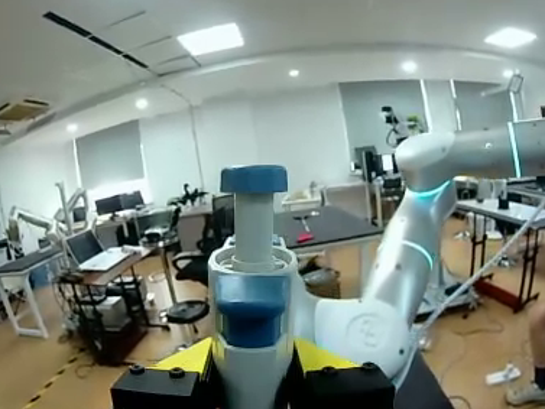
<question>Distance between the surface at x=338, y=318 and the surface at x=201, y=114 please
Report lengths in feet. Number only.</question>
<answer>17.5</answer>
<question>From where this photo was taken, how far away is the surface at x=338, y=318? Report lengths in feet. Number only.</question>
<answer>1.0</answer>
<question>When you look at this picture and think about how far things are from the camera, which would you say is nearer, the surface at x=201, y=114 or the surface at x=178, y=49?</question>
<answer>surface at x=178, y=49</answer>
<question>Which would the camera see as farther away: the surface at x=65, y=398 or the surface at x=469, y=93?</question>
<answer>surface at x=469, y=93</answer>
